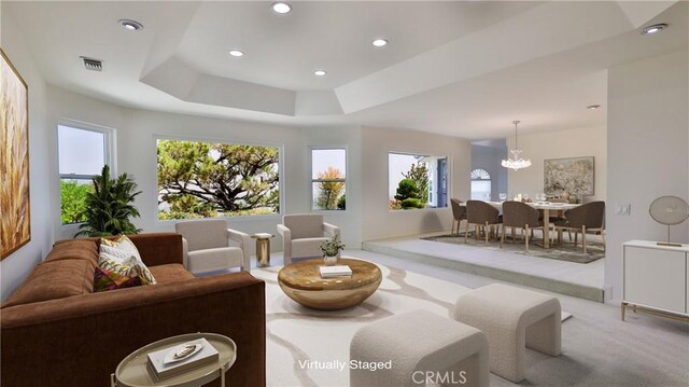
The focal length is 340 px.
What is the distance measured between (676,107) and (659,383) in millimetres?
2455

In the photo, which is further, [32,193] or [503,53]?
[503,53]

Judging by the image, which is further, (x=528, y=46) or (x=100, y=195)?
(x=100, y=195)

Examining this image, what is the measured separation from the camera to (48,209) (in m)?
3.60

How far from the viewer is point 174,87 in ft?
13.9

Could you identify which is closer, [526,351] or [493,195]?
[526,351]

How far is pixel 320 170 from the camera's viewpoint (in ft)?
22.4

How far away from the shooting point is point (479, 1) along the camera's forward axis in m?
2.76

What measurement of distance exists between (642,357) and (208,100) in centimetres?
525

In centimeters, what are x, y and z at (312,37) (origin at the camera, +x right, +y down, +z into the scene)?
(-32, -157, 339)

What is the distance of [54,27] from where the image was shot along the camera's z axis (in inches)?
98.6

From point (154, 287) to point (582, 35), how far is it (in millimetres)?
3690

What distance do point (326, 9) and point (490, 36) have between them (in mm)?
1653

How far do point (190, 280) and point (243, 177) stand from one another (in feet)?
15.2

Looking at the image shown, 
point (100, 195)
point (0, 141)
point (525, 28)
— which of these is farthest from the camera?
point (100, 195)

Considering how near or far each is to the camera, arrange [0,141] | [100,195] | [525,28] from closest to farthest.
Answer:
[0,141], [525,28], [100,195]

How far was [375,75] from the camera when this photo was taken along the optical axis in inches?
181

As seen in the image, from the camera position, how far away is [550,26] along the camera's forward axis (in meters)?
2.97

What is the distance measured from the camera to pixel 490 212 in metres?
6.23

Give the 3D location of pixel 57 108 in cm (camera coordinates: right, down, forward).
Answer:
(-333, -99, 391)

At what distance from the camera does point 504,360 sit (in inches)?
87.0

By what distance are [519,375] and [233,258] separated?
3368 millimetres

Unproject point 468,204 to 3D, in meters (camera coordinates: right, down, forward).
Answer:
(2.40, 0.21, 6.51)
